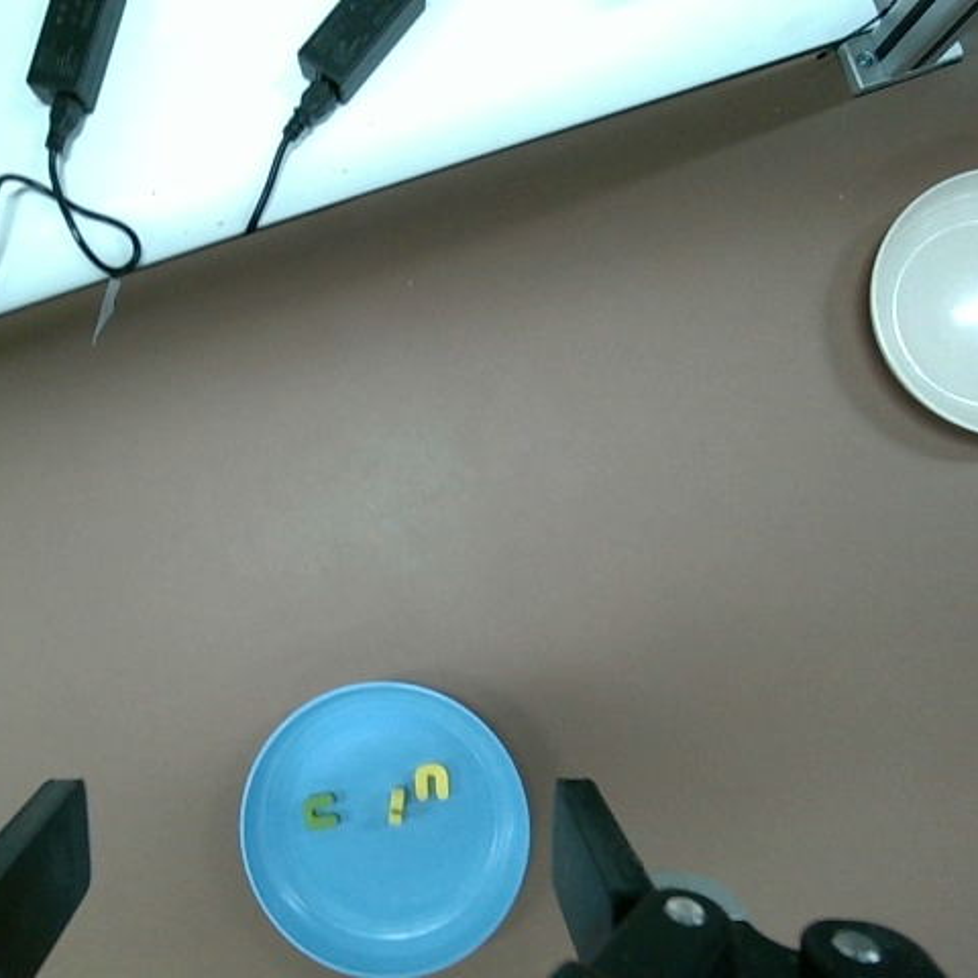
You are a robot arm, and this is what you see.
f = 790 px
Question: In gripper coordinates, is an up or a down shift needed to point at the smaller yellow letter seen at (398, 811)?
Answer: down

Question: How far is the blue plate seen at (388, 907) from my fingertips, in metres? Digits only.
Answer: 0.442

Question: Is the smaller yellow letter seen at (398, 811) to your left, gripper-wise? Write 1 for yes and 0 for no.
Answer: 0

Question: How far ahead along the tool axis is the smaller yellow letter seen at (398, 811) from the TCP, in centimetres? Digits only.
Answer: 36.8

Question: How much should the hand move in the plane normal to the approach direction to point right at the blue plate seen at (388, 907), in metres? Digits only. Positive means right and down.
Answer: (0.020, 0.255)

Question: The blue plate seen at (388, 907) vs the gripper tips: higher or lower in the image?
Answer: lower

